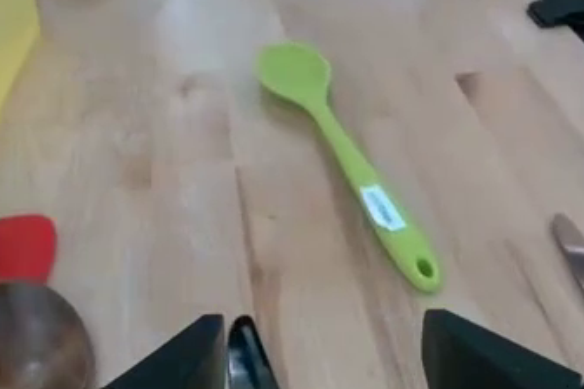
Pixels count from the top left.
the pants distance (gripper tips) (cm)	no pants in view
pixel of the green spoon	(348, 158)
